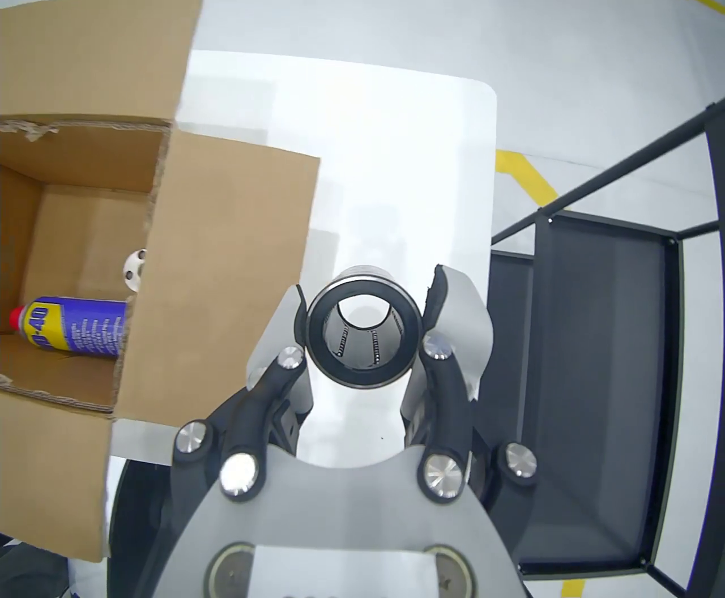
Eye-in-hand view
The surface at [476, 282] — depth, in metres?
0.369 metres.
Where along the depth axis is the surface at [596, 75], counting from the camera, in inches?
44.3 inches.
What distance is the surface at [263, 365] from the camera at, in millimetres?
93 millimetres.
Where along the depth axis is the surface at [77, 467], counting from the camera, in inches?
7.3 inches.
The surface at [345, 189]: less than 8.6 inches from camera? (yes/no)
No.
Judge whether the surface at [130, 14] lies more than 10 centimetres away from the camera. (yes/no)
Yes.
